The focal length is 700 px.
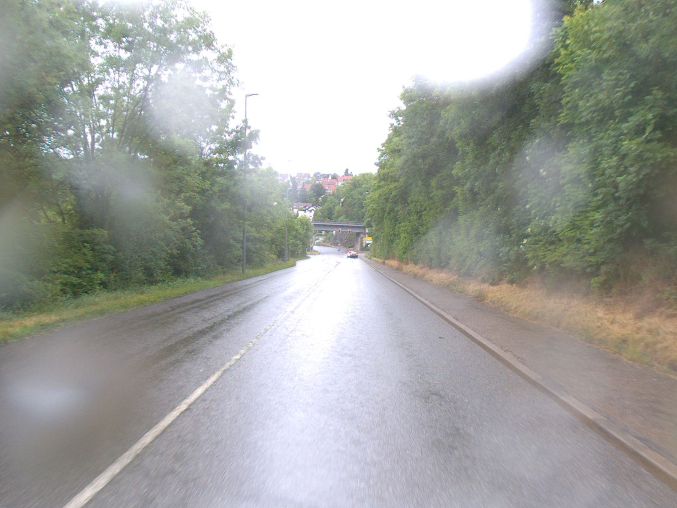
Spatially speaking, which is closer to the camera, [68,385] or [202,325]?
[68,385]

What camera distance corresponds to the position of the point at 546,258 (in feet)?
58.2

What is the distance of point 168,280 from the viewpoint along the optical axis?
29212 mm

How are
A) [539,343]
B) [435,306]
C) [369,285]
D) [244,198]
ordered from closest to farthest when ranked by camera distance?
[539,343] < [435,306] < [369,285] < [244,198]

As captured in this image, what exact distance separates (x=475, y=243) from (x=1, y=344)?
21470 mm

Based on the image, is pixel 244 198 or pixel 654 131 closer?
pixel 654 131

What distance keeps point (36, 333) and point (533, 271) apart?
14.4 metres

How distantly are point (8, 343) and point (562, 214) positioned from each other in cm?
1241

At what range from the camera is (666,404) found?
274 inches

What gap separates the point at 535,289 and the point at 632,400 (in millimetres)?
13464

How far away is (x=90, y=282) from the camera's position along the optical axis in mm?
21963

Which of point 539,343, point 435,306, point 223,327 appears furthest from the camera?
point 435,306

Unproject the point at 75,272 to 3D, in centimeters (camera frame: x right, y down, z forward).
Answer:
(-813, 53, 2218)

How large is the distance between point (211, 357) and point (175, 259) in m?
22.9

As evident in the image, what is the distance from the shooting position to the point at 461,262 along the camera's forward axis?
32.5 meters

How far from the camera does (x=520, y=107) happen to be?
22.4 meters

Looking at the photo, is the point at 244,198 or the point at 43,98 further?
the point at 244,198

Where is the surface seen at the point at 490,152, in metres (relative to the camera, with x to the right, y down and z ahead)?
(6.17, -3.94, 28.20)

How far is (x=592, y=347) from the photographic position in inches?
457

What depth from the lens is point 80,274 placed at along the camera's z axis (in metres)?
22.3

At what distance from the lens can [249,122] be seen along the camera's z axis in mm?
38551

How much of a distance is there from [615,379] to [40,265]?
46.1 feet

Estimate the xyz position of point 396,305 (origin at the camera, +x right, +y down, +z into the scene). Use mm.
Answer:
(1652, 1395, 19781)
